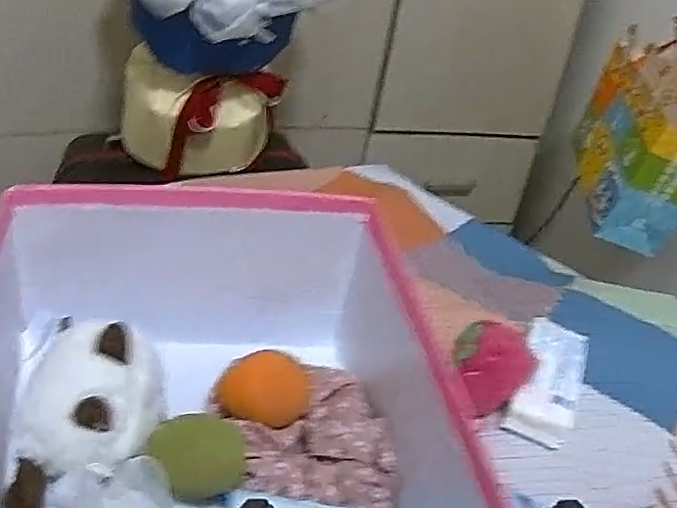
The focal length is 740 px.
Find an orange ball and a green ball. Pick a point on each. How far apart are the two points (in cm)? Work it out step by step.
Orange ball: at (261, 390), depth ≈ 35.6 cm
Green ball: at (200, 453), depth ≈ 32.6 cm
Offset in the image plane ≈ 3.7 cm
Depth offset = 35.6 − 32.6 = 3.0 cm
Total distance = √(offset in the image plane² + depth offset²) = √(3.7² + 3.0²) = 4.8 cm
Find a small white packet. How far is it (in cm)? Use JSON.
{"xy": [552, 383], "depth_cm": 46.1}
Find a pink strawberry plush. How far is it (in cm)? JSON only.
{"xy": [493, 365], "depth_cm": 44.0}
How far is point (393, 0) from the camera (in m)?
1.028
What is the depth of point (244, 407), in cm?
35.7
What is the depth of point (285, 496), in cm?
34.7
